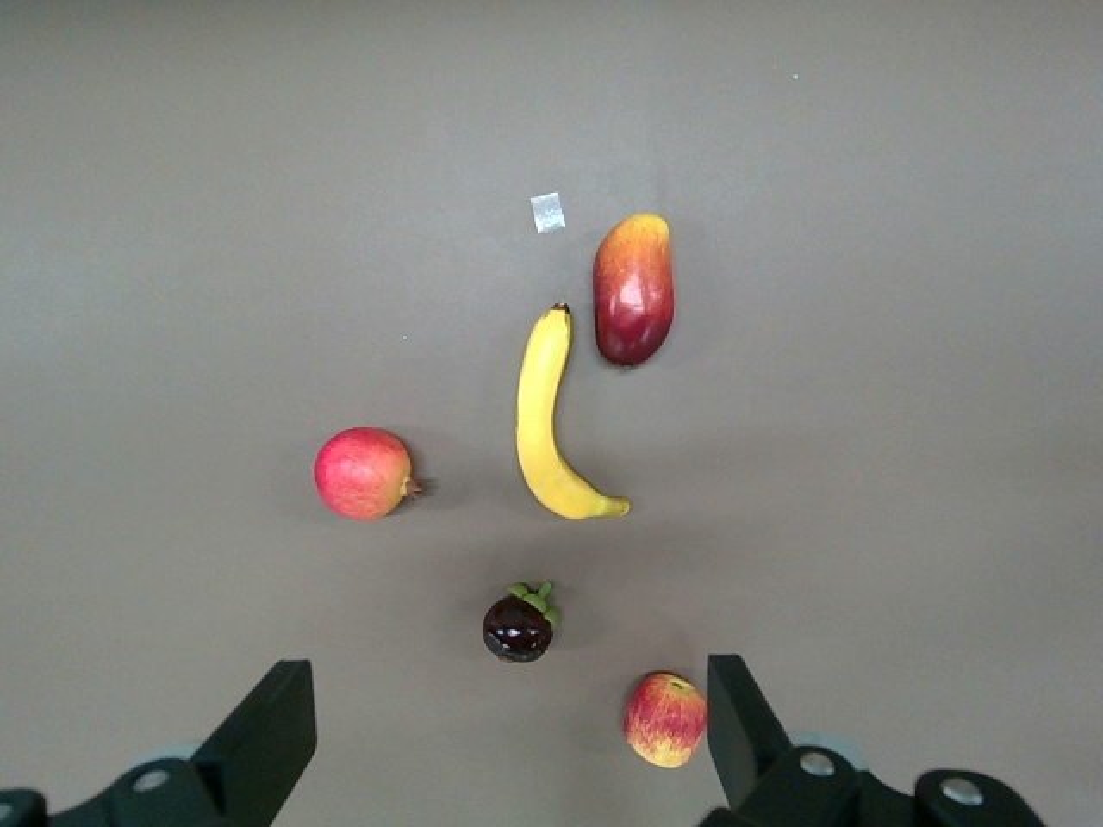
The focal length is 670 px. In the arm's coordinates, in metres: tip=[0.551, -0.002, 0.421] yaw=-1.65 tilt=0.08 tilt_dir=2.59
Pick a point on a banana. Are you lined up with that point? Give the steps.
Banana: pixel (536, 419)
Where the gripper would land: (564, 412)
Error right in the picture ≈ -0.021 m
Error up in the picture ≈ 0.000 m
Picture right, in the arm's axes = (cos(yaw), sin(yaw)) = (cos(-1.65), sin(-1.65)) = (-0.079, -0.997)
Picture up, in the arm's axes = (-sin(yaw), cos(yaw)) = (0.997, -0.079)
Move = error right × picture right + error up × picture up = -0.021 × (-0.079, -0.997) + 0.000 × (0.997, -0.079) = (0.002, 0.021) m
New position = tip + move = (0.551, -0.002) + (0.002, 0.021) = (0.553, 0.019) m
Distance to move = √(0.002² + 0.021²) = 0.021 m
Lined up (within 0.02 m)? 0.021 ≥ 0.02, so no
